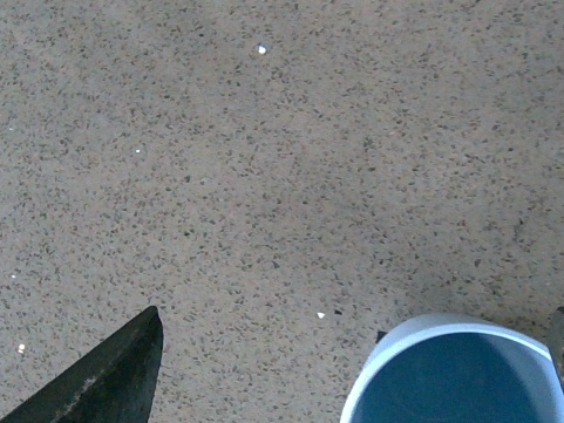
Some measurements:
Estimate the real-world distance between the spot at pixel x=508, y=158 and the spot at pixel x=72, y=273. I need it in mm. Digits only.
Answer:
249
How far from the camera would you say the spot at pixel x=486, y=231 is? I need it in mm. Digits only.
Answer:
231
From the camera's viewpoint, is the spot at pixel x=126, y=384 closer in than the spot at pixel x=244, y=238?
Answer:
yes
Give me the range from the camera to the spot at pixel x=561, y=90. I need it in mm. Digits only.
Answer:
232
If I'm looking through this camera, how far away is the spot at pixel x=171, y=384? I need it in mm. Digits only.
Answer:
256
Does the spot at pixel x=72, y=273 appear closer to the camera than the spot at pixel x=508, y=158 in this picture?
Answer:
no
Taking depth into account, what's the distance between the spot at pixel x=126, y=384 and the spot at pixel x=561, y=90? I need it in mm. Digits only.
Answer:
244
